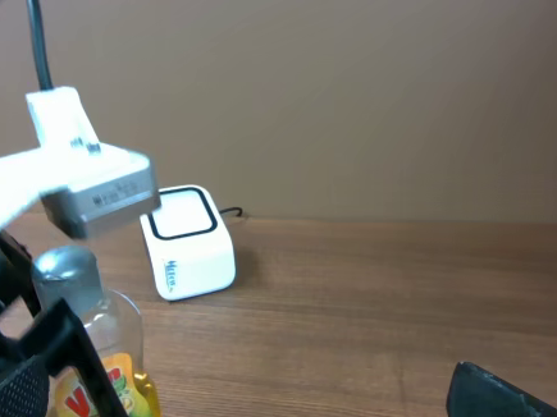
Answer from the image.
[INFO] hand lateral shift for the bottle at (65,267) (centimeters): left: 7.4
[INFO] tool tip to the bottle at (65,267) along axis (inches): 2.9
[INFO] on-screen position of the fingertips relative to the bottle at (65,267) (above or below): below
